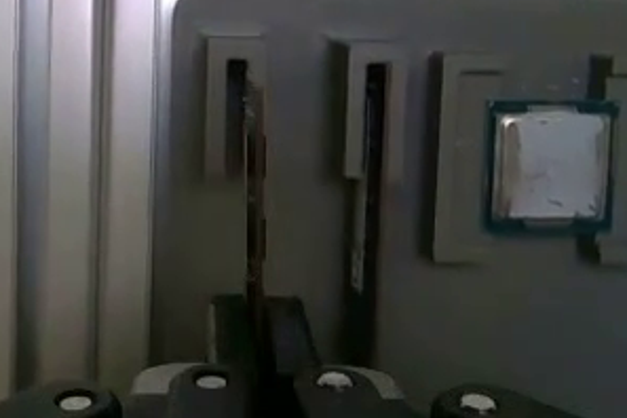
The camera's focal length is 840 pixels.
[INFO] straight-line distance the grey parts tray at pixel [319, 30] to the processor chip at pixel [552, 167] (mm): 73
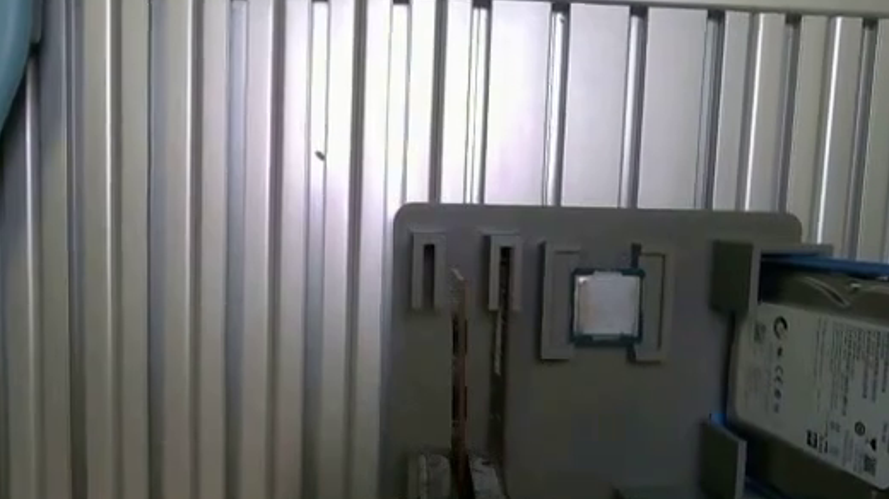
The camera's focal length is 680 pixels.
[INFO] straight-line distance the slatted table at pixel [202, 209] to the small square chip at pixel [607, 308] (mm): 205
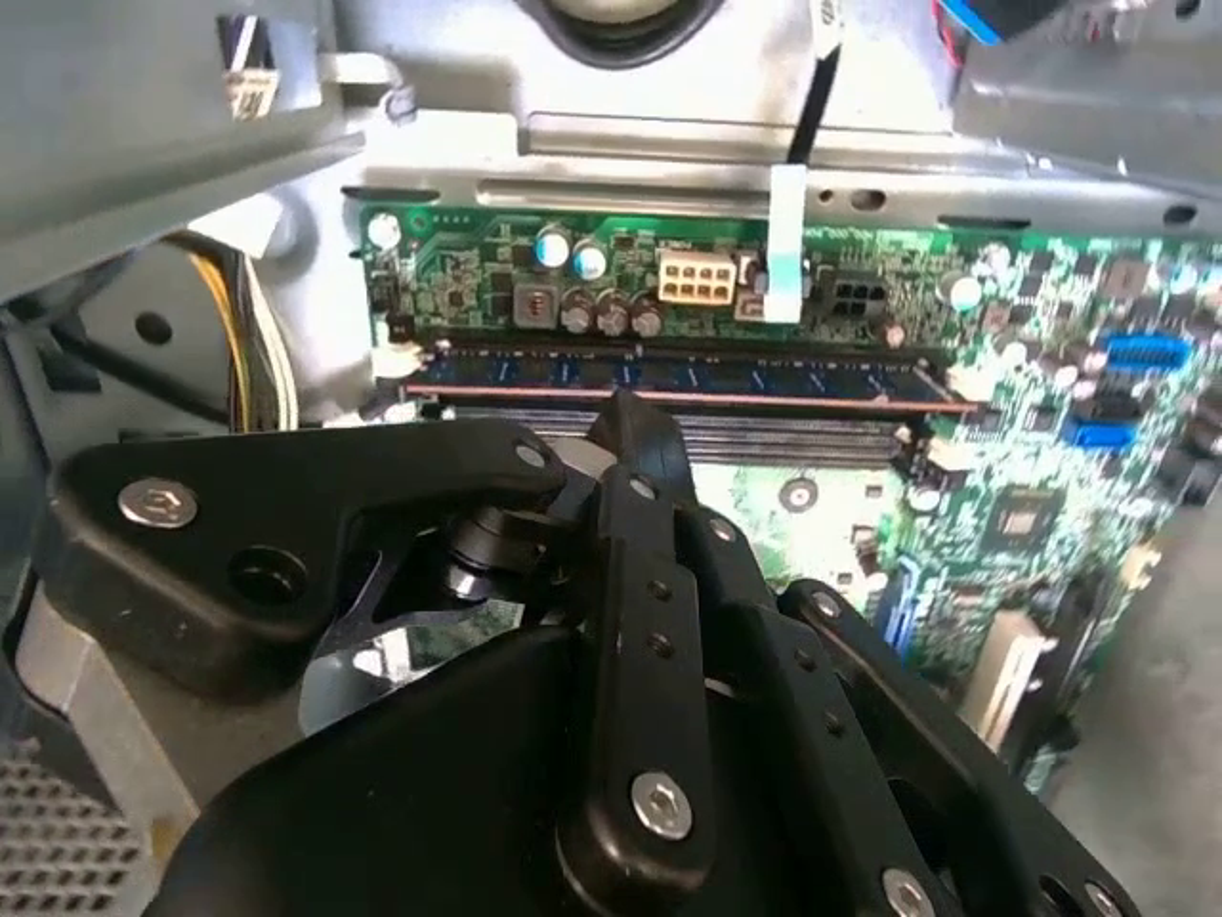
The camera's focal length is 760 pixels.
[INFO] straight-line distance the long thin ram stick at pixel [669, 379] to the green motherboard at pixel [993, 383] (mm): 98
